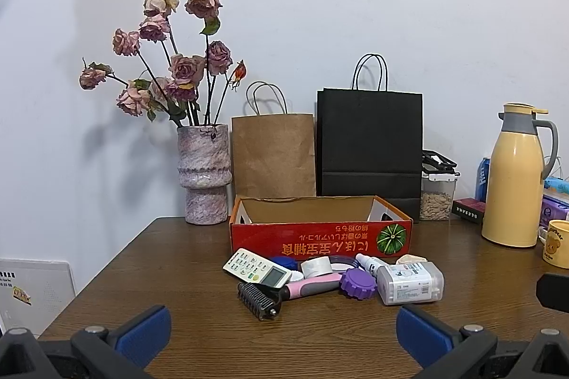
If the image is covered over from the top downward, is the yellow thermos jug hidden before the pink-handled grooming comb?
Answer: yes
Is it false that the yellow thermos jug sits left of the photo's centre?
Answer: yes
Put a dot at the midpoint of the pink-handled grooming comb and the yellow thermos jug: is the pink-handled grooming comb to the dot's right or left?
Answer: left
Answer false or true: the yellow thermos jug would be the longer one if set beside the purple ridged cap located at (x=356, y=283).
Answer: true
